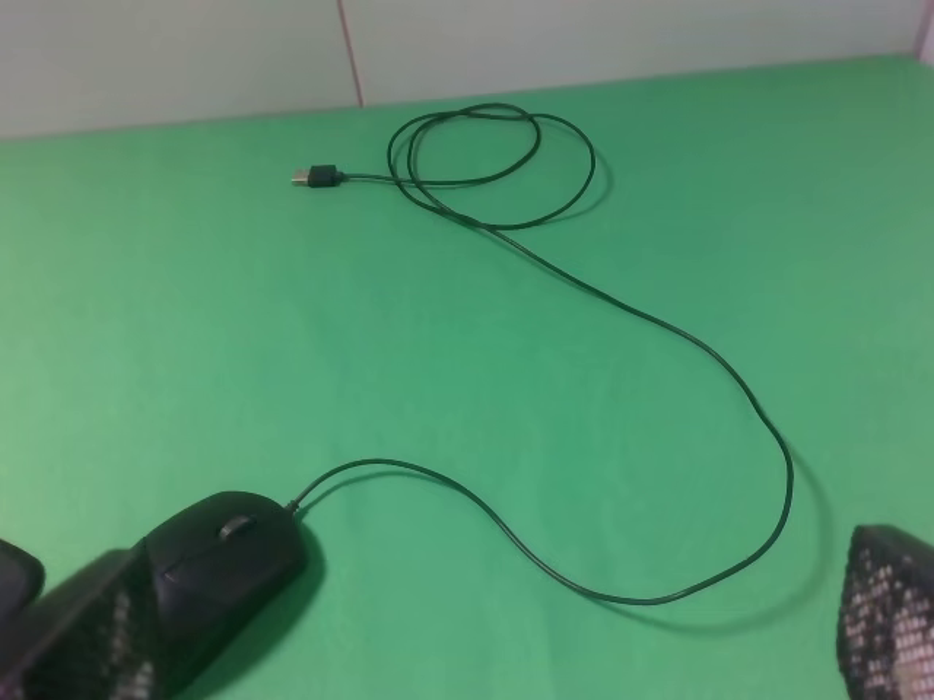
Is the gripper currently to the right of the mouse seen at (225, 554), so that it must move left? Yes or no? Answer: yes
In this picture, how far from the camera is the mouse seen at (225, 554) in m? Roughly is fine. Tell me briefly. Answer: Estimated at 0.38 m.
